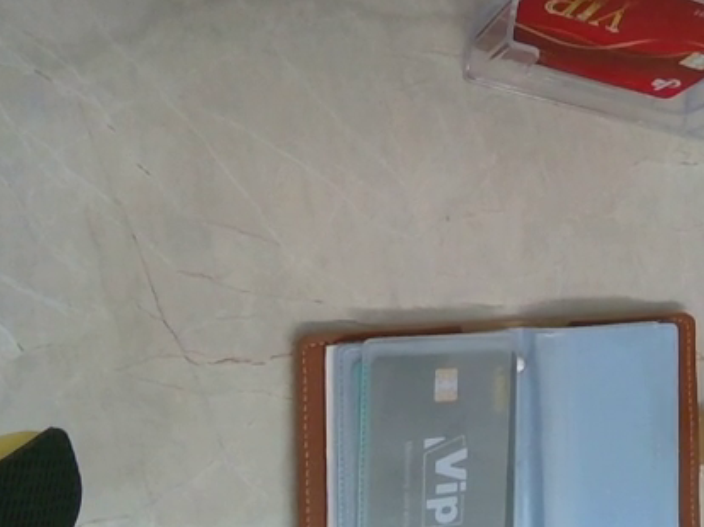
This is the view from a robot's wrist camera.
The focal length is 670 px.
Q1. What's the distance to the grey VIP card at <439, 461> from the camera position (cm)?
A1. 22.3cm.

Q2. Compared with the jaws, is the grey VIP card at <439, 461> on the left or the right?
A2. Right.

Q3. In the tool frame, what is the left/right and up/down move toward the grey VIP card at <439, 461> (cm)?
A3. Right 1.3cm / down 9.9cm.

